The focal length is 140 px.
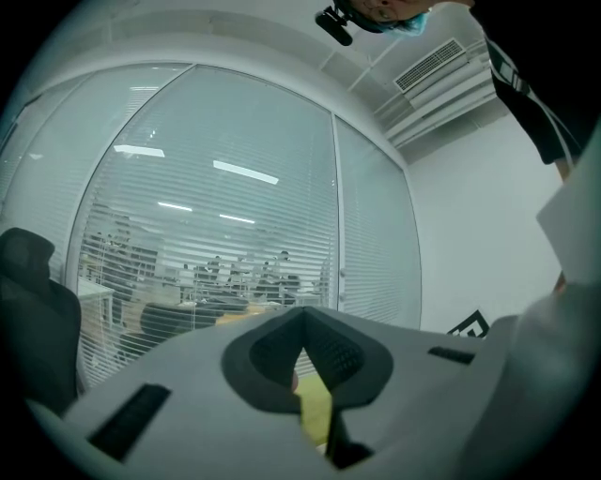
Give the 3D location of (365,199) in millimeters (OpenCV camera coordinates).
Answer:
(384, -233, 779)

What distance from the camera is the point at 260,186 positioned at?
19.68 inches

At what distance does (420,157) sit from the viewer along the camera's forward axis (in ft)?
4.213

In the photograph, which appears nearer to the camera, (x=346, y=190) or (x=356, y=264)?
(x=356, y=264)

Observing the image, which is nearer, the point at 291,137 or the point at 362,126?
the point at 291,137

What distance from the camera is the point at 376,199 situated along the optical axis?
2.751 ft

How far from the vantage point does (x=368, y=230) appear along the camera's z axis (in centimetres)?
73.6

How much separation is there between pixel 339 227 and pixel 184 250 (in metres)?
0.597

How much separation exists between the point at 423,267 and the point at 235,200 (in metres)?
1.513

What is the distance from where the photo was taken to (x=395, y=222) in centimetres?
91.7

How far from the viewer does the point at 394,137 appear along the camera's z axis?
127.2 centimetres

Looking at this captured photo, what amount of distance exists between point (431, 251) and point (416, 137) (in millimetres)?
1282

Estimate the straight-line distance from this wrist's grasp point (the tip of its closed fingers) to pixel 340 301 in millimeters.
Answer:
516

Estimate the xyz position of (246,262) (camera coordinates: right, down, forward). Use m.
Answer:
(-0.174, 0.079, 0.433)

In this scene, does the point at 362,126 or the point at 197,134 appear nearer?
the point at 197,134

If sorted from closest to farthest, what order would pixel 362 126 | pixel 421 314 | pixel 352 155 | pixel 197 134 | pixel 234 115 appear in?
pixel 197 134
pixel 234 115
pixel 352 155
pixel 421 314
pixel 362 126

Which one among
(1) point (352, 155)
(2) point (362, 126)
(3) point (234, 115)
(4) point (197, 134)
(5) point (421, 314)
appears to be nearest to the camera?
(4) point (197, 134)

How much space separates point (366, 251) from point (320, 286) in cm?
32.9

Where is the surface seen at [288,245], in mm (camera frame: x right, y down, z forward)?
(-44, 25, 511)

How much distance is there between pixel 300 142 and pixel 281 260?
59.0 centimetres

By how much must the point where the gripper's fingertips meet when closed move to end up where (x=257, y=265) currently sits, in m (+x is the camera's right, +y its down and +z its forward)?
(-0.149, 0.037, 0.338)

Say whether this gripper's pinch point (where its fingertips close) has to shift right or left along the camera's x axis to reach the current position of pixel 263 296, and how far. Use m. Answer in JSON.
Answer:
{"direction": "left", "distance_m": 0.131}

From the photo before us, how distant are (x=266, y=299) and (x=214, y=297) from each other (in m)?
0.163

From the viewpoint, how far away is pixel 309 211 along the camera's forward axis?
1.904 ft

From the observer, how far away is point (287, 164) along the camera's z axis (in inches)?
22.62

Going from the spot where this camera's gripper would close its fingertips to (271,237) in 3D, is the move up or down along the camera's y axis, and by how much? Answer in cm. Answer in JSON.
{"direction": "up", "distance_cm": 5.6}

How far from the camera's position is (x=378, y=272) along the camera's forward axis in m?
0.717
